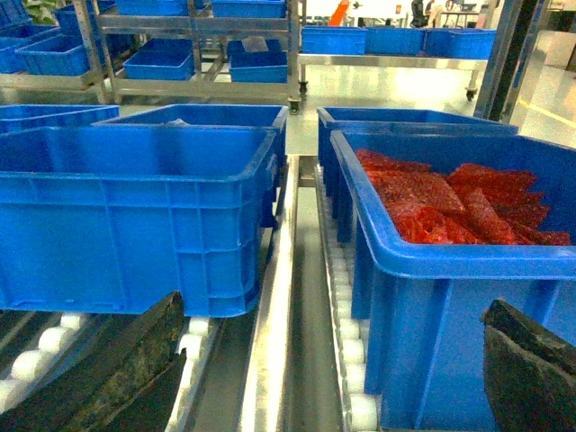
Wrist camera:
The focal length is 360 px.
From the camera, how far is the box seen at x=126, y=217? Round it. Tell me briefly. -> The box seen at x=126, y=217 sits about 0.35 metres away.
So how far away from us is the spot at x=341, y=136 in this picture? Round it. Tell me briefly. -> Somewhere near 0.59 metres.
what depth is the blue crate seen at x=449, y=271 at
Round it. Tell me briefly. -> Maybe 0.21 metres.
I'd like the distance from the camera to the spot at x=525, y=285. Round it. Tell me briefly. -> About 0.23 metres.
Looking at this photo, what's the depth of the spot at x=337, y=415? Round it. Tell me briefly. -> 0.34 metres, roughly.
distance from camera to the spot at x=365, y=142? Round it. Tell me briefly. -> I'd estimate 0.66 metres.
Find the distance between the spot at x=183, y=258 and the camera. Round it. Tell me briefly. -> Roughly 0.37 metres.
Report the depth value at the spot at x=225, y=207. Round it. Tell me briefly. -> About 0.35 metres.
